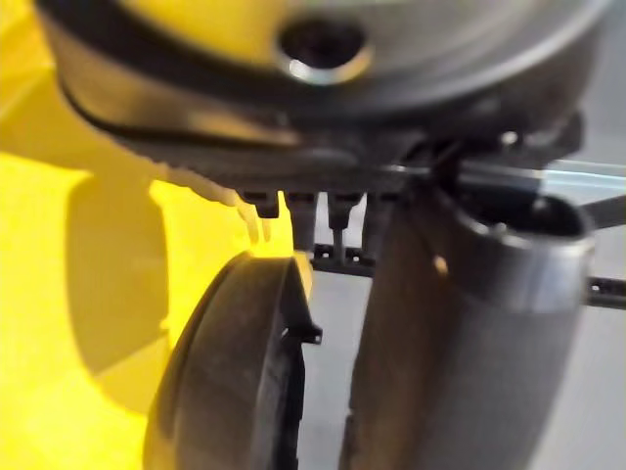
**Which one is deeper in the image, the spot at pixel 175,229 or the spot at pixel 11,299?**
the spot at pixel 175,229

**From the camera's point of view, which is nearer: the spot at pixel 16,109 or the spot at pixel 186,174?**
the spot at pixel 16,109

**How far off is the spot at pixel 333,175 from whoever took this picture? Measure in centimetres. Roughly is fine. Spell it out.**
six centimetres

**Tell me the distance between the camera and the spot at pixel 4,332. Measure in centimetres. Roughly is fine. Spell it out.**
seven centimetres

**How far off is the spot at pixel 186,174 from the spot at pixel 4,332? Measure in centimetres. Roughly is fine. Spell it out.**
eight centimetres

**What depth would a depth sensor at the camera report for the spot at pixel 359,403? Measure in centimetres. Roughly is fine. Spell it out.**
seven centimetres

